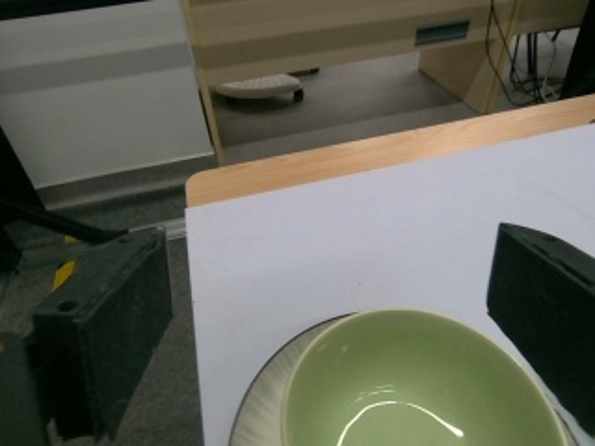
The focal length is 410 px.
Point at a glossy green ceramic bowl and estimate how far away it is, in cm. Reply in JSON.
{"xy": [404, 380], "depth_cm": 24.3}
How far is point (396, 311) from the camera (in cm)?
22.4
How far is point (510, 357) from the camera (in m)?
0.202
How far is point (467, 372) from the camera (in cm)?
22.1
